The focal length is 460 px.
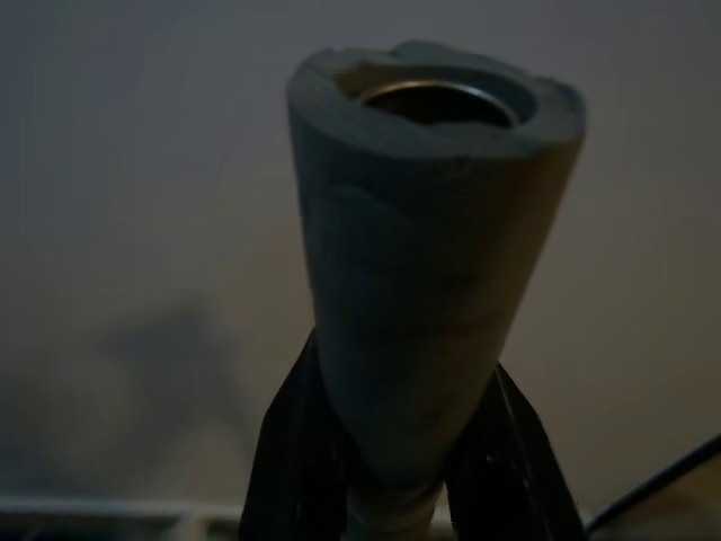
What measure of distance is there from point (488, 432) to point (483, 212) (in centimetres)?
3.3

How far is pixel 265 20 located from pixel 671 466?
681 millimetres

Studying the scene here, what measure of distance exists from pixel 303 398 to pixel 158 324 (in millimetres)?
349

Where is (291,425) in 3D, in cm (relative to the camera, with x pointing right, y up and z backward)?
(-1.1, -2.2, -6.6)

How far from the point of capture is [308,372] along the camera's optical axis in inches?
2.84

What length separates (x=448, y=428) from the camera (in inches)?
2.64

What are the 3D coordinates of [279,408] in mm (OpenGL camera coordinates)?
(-13, -21, -69)

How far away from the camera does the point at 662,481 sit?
2.024 ft

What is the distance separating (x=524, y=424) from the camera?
0.225 feet

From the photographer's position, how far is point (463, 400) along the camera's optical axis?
6.4 cm

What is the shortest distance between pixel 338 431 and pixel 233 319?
0.327 meters

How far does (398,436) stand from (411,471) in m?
0.011

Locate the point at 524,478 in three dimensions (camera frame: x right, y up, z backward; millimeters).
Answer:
(21, -28, -61)

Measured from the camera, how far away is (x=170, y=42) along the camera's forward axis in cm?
23.5

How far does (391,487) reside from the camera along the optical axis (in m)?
0.075

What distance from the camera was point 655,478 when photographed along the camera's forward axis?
2.031 ft

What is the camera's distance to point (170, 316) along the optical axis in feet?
1.219
